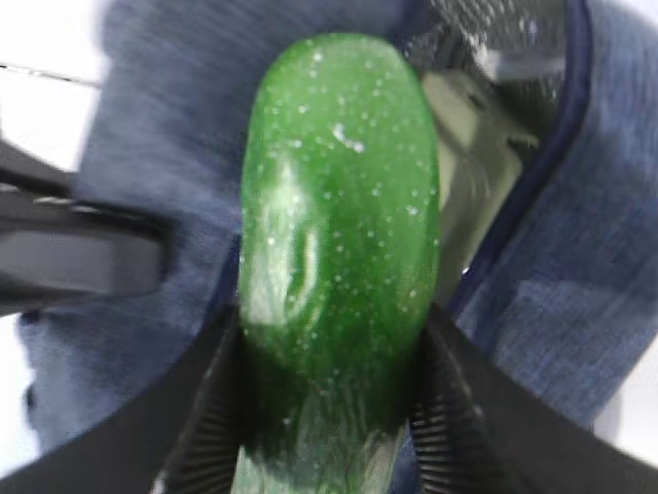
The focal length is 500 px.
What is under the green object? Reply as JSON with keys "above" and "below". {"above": "green object", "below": "blue fabric item"}
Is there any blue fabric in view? Yes, there is.
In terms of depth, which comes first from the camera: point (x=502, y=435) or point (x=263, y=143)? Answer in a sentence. In the comparison between point (x=502, y=435) and point (x=263, y=143), the closer to the camera is point (x=502, y=435).
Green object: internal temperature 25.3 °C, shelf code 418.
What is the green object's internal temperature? The green object's internal temperature is 25.3 °C.
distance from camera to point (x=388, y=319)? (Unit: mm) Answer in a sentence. The camera's distance to point (x=388, y=319) comes out to 91 mm.
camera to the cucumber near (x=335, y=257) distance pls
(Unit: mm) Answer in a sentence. From the lens, the cucumber near (x=335, y=257) is about 86 mm away.
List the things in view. Green cucumber-like object, blue fabric item, black gripper fingers, white surface.
